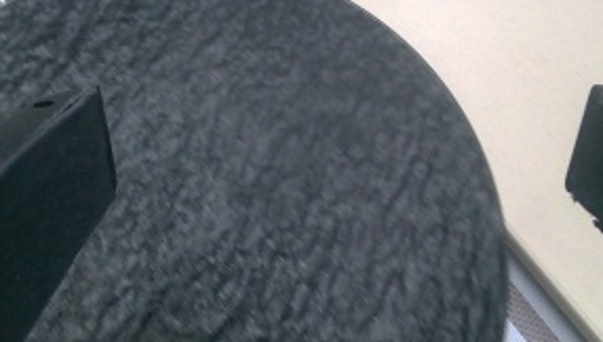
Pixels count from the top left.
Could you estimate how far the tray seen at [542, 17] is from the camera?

22.7 centimeters

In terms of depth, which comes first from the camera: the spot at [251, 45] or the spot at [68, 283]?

The spot at [68, 283]

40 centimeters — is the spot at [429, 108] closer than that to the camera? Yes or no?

Yes

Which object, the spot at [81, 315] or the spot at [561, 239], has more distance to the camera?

The spot at [561, 239]

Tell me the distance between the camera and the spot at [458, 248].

16.0 centimeters

